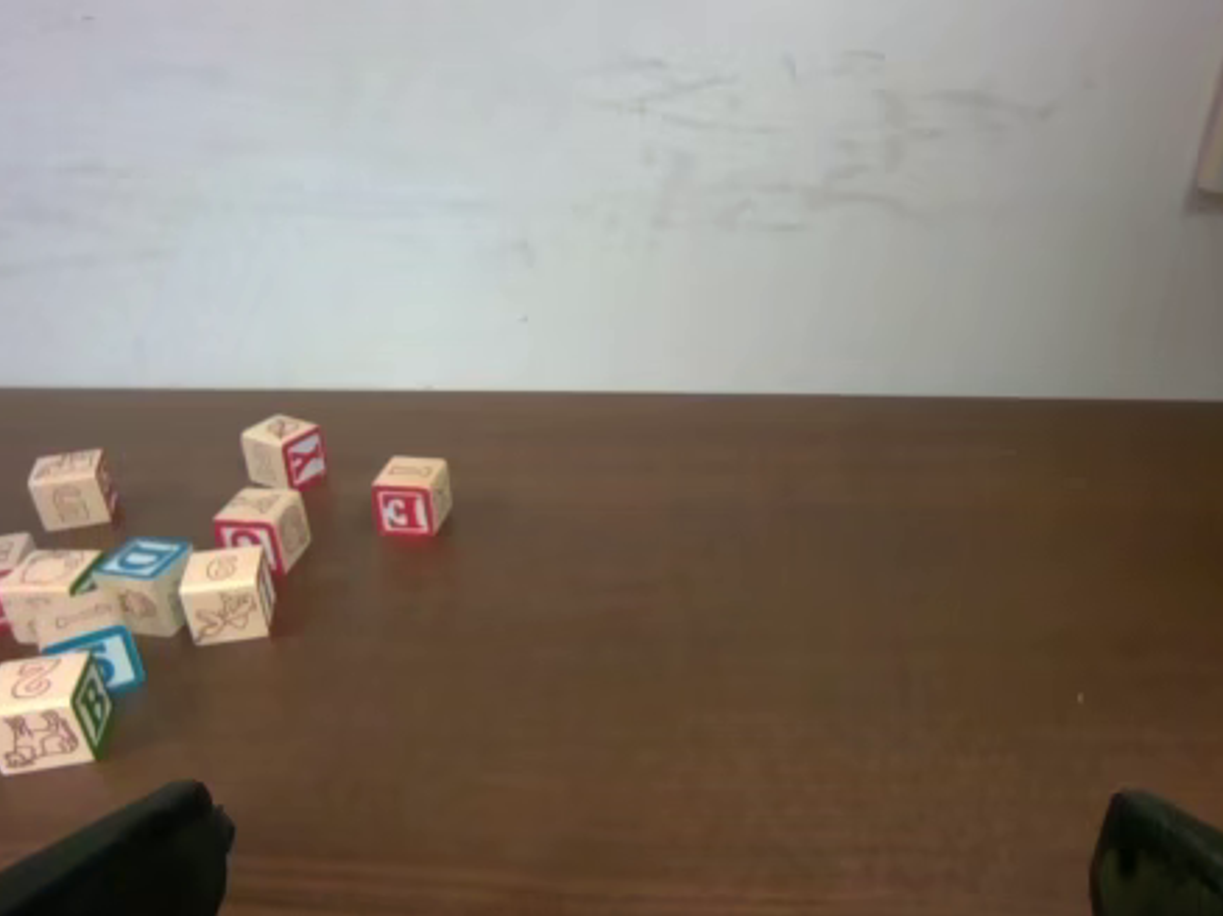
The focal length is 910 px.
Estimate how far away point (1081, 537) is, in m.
0.48
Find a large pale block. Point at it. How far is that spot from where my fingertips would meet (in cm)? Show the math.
Where the fingertips would meet: at (651, 832), depth ≈ 9.5 cm
Large pale block: at (43, 707), depth ≈ 31.1 cm
Forward = object depth - fingertip depth = 31.1 - 9.5 = 21.6 cm
Right of the fingertips ≈ -21.1 cm
Down from the fingertips ≈ 3.7 cm
Total distance = √(forward² + right² + down²) = √(21.6² + (-21.1)² + 3.7²) = 30.4 cm
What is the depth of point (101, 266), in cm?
58.9
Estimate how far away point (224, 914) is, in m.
0.27
